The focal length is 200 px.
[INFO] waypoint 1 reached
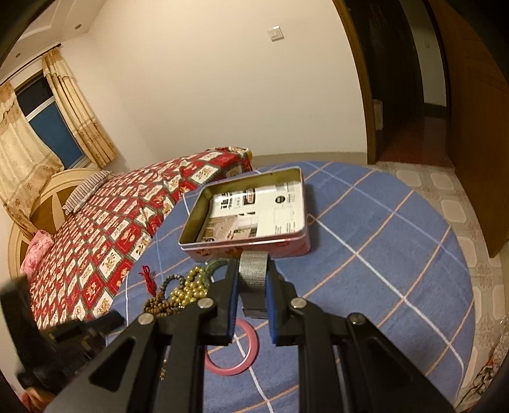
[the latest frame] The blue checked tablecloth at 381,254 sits 20 cm from the camera.
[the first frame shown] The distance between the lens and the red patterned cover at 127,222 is 53 cm.
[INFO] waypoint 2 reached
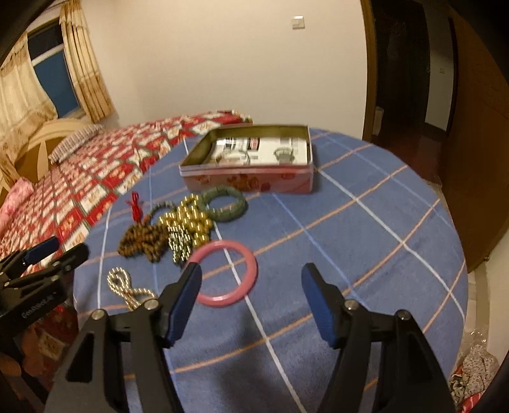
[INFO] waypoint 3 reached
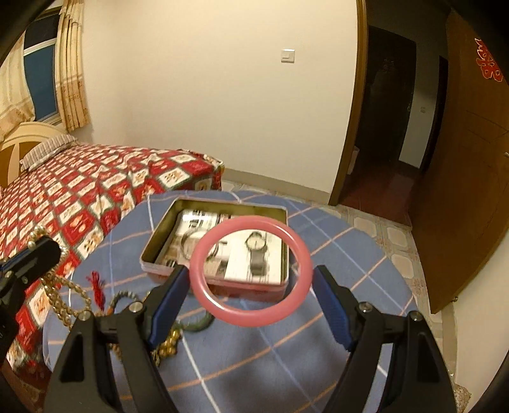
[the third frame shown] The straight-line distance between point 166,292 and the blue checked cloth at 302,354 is 19 cm.
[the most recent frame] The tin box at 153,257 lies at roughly 27 cm from the camera.
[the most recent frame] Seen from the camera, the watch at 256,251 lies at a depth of 30 cm.
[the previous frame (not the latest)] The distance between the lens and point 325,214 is 23 cm.
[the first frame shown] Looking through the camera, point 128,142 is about 200 cm away.
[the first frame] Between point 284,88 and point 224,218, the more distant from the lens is point 284,88.
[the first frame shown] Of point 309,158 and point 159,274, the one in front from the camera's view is point 159,274.
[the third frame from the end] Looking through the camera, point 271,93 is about 118 cm away.
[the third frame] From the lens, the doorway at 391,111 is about 186 cm away.
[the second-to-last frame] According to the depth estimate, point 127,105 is 177 cm from the camera.
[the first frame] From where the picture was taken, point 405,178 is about 101 cm away.
